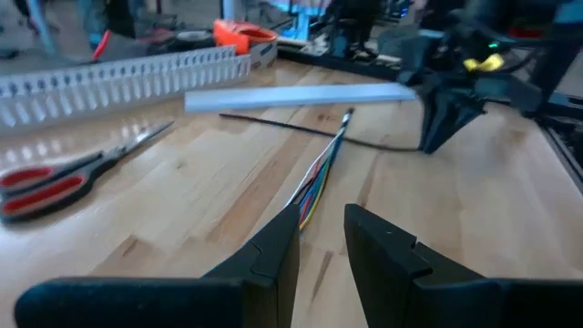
<question>Along the approach direction, how far is the ziptie at [273, 122] past the fingertips? Give it in inches.</question>
<answer>About 12.2 inches</answer>
<question>The ziptie at [273, 122] sideways from the fingers: how far? Give it in inches.</question>
<answer>Left by 1.5 inches</answer>
